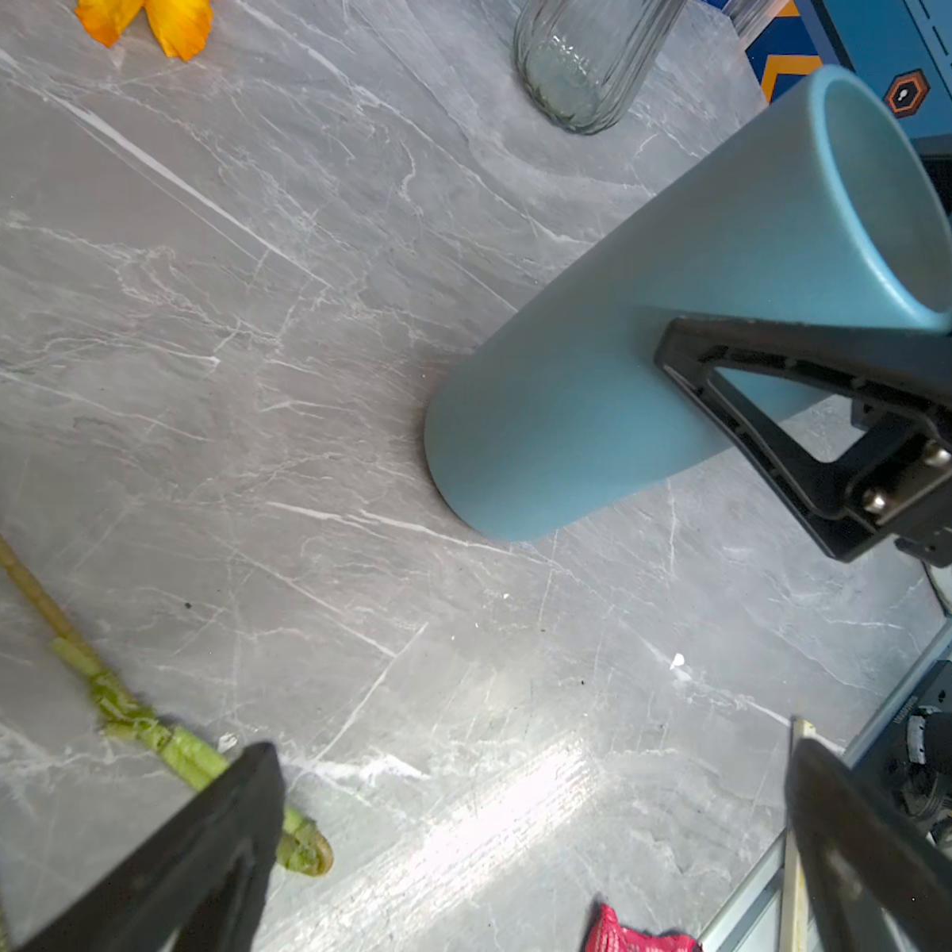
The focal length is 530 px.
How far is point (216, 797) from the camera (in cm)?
7.9
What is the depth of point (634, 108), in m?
0.493
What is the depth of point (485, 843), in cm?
24.9
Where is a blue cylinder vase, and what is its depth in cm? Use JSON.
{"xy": [797, 229], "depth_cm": 12.9}
